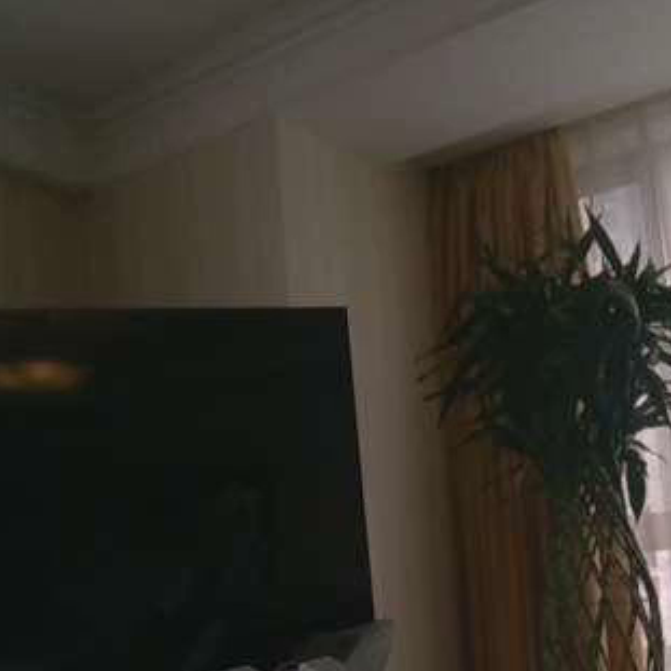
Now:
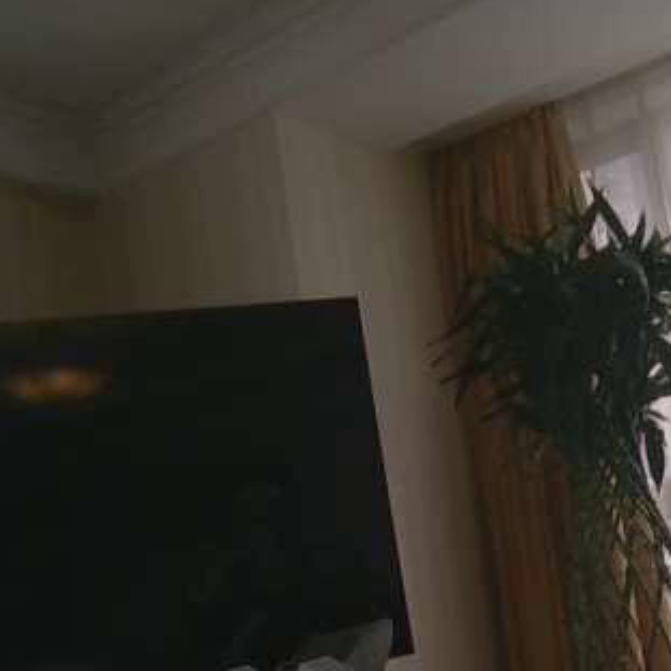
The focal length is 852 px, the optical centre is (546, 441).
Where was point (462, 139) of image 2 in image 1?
[463, 157]
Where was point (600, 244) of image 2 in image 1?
[594, 272]
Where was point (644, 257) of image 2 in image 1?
[636, 287]
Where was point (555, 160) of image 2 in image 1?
[554, 185]
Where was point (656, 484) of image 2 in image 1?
[636, 515]
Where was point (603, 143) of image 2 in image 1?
[603, 171]
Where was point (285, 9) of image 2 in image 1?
[295, 17]
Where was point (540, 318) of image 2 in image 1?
[529, 341]
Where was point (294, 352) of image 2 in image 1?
[279, 359]
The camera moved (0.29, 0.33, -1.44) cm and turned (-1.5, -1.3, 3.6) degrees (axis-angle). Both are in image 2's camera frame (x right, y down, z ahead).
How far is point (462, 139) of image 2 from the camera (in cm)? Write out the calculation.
In image 1: (463, 157)
Lens distortion: small
With the camera's turn undone = (463, 157) rotated by (1.5, 1.3, -3.6) degrees = (463, 138)
Shift in x = 463 - 462 = 1 px, too small to triangulate
Estimated depth ~ 283.0 cm
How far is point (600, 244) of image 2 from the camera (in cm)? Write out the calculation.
In image 1: (594, 272)
Lens distortion: small
With the camera's turn undone = (594, 272) rotated by (1.5, 1.3, -3.6) degrees = (602, 245)
Shift in x = 602 - 600 = 2 px, too small to triangulate
Estimated depth ~ 271.0 cm
